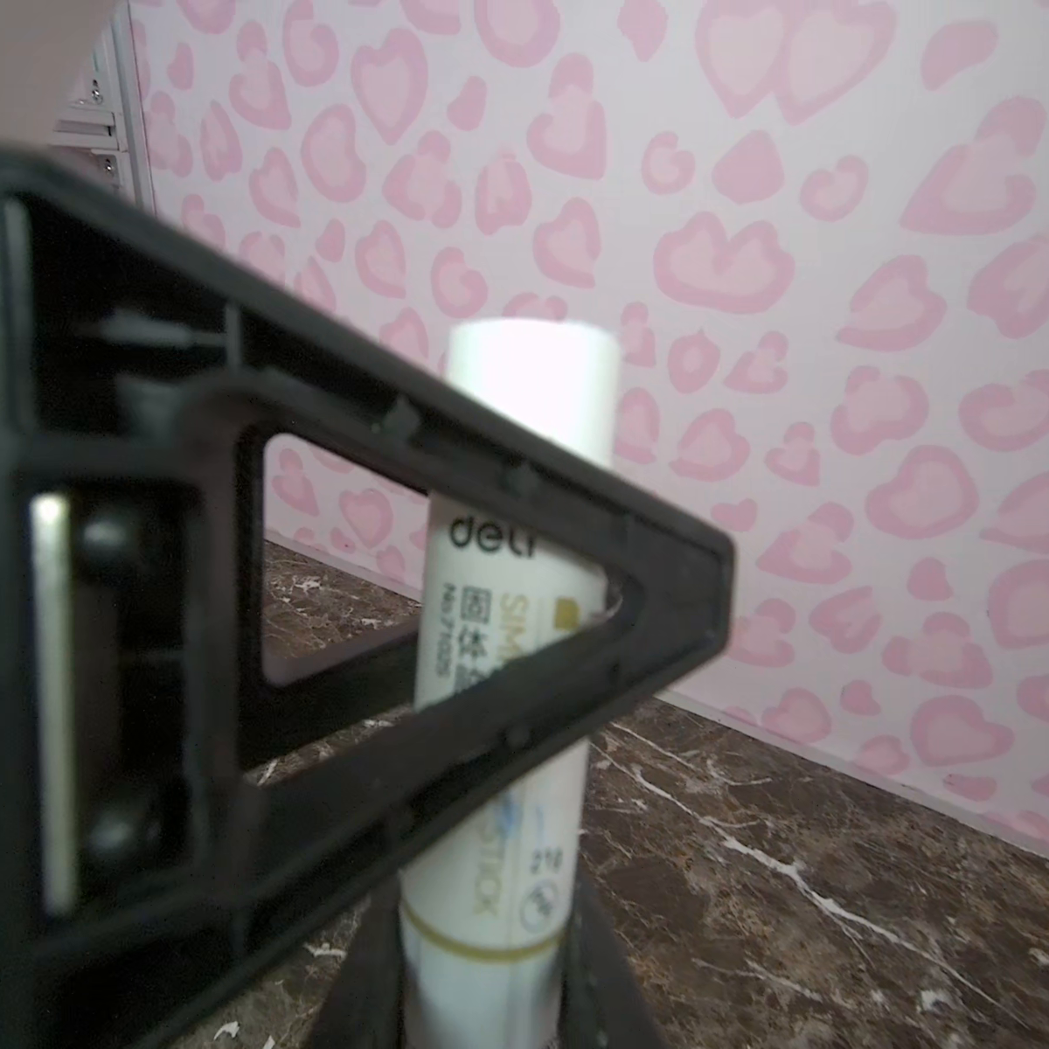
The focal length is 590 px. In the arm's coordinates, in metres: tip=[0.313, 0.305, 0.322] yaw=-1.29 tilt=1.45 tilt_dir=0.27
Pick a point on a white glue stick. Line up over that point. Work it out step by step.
White glue stick: pixel (536, 390)
Spot straight below the gripper: (469, 862)
Offset right in the picture: about 0.002 m
Offset up in the picture: about 0.017 m
Picture right, in the arm's axes = (cos(yaw), sin(yaw)) = (cos(-1.29), sin(-1.29)) = (0.277, -0.961)
Picture up, in the arm's axes = (-sin(yaw), cos(yaw)) = (0.961, 0.277)
Move = offset right * picture right + offset up * picture up = 0.002 * (0.277, -0.961) + 0.017 * (0.961, 0.277) = (0.017, 0.003) m
Target = tip + move = (0.313, 0.305) + (0.017, 0.003) = (0.330, 0.308) m
Length of the move = sqrt(0.017^2 + 0.003^2) = 0.017 m
Lined up already (within 0.02 m)? 0.017 < 0.02, so yes
